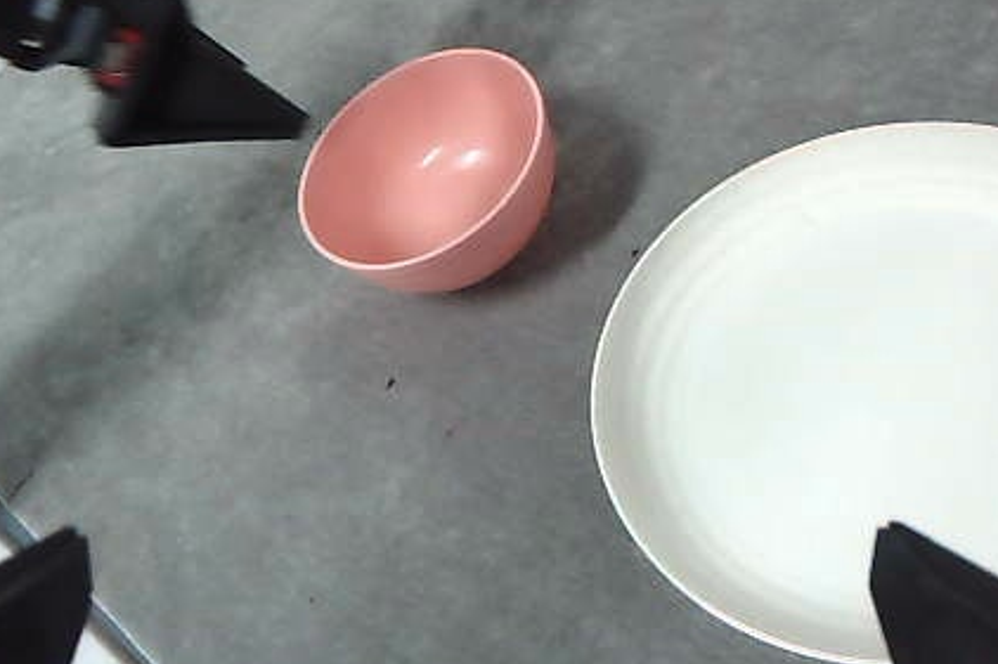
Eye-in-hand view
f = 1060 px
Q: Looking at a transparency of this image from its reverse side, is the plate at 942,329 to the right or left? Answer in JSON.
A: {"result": "left"}
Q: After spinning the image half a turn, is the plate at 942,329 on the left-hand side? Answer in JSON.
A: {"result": "yes"}
